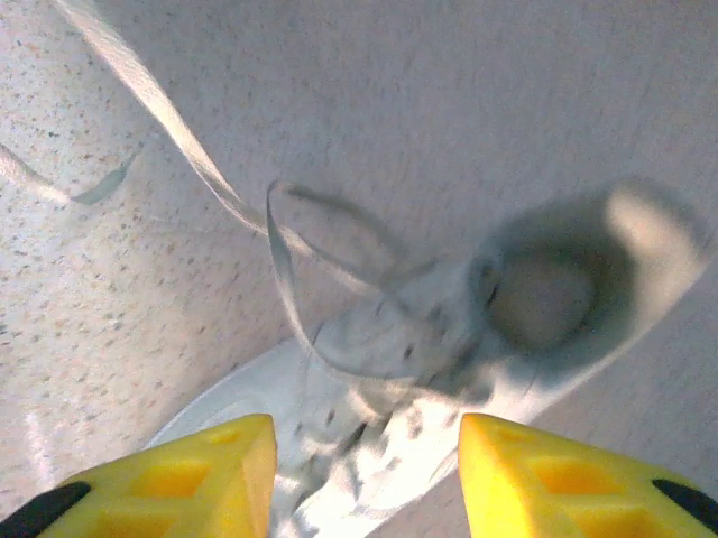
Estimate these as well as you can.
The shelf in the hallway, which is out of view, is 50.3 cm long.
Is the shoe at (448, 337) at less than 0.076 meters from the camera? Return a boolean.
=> false
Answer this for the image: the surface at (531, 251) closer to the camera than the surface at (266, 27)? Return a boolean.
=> true
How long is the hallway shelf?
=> The hallway shelf is 50.3 cm long.
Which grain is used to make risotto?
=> Rice
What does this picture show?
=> A pale lace-up shoe lies on a speckled surface, with the yellow jaws of a gripper in front of it.
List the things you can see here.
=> Shoe, laces, speckled surface, yellow gripper jaws
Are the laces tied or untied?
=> The laces are untied.
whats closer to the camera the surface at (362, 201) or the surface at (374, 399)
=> the surface at (374, 399)
